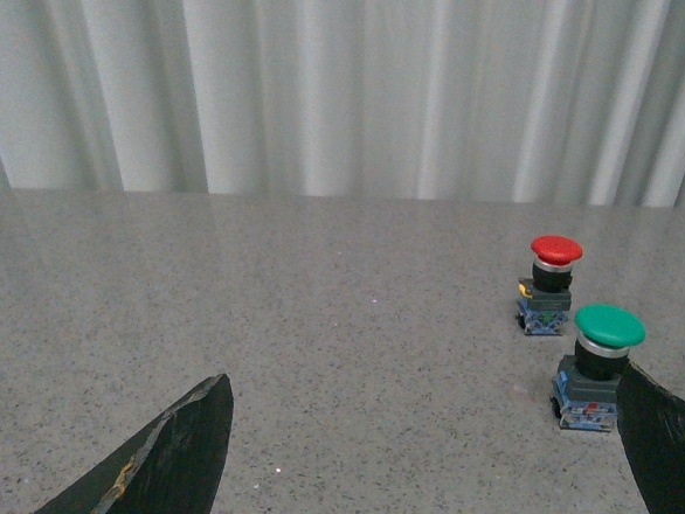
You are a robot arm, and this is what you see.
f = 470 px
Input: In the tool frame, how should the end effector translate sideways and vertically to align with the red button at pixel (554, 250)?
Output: Go 12.6cm to the right and 8.4cm down.
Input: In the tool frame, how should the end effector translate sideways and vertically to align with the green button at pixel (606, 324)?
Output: Shift 12.1cm to the right and 8.2cm down.
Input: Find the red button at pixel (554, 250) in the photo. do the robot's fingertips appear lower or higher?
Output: The robot's fingertips are lower in the photo.
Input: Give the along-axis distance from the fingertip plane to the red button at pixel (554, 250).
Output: Around 23.7cm to go.
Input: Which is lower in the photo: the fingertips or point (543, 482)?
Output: Point (543, 482) is lower in the photo.
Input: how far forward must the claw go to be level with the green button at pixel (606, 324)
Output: 13.8cm ahead.
